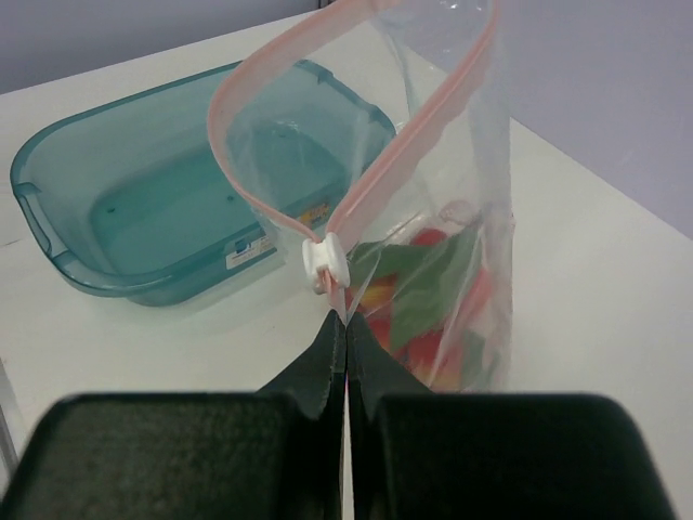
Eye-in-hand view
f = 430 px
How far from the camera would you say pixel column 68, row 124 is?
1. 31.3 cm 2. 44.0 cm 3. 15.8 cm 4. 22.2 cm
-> 2
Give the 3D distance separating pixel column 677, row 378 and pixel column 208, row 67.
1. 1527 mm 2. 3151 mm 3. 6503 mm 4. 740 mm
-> 4
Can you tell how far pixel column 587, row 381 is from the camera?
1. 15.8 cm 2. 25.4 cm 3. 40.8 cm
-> 3
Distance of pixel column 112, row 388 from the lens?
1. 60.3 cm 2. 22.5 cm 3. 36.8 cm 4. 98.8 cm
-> 3
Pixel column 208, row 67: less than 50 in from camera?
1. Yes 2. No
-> 1
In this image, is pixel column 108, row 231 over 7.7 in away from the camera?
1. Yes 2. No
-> 1
